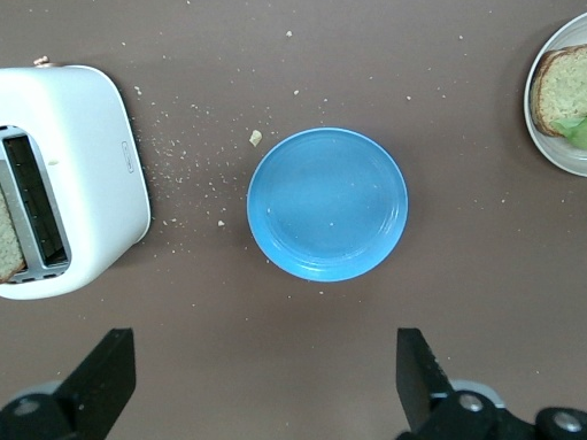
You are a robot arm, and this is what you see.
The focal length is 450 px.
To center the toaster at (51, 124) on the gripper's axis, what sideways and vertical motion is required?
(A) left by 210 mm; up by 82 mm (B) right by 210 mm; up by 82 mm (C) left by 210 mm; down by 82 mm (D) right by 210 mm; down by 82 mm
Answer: (A)
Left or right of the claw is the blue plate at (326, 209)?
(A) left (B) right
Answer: (B)
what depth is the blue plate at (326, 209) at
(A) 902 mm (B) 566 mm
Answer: (B)
